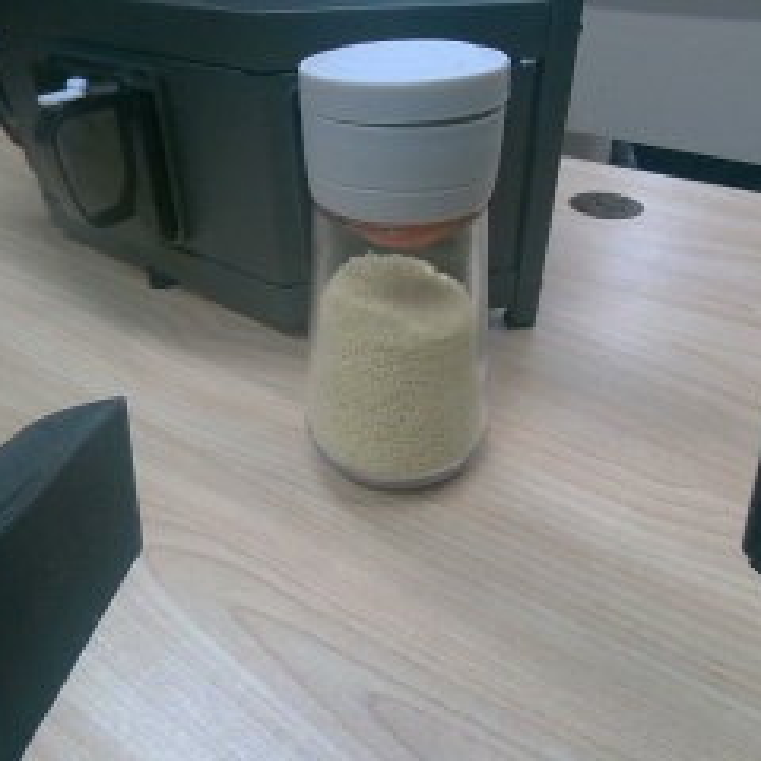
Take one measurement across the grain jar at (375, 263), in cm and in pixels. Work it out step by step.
True size ≈ 5.8 cm
Edges: (312, 263), (486, 263)
Size in the image = 486 − 312 = 174 px
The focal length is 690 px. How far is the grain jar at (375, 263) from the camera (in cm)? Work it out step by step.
Depth = focal length × true size / size in the image = 690 × 5.8 / 174 = 23.0 cm
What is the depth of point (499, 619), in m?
0.215
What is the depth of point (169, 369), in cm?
33.2
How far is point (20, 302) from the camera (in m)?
0.389
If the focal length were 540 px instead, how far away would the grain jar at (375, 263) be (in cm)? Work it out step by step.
Depth = focal length × true size / size in the image = 540 × 5.8 / 174 = 18.0 cm
